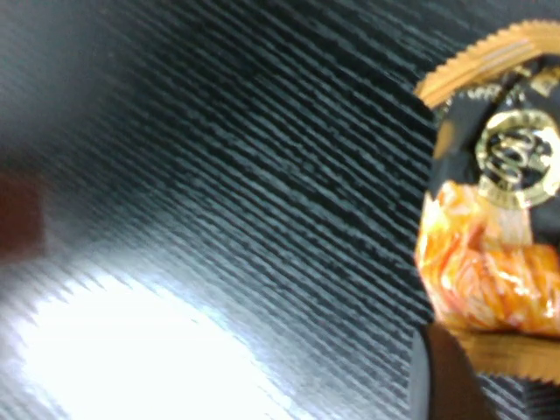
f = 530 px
the point at x=144, y=60 vs the packet seen at x=491, y=254 closest - The packet seen at x=491, y=254.
depth of the point at x=129, y=195 - 0.164 meters.
camera-to-point at x=307, y=201 distance - 0.147 meters.
deeper of the point at x=269, y=315 and the point at x=38, y=386 - The point at x=38, y=386.
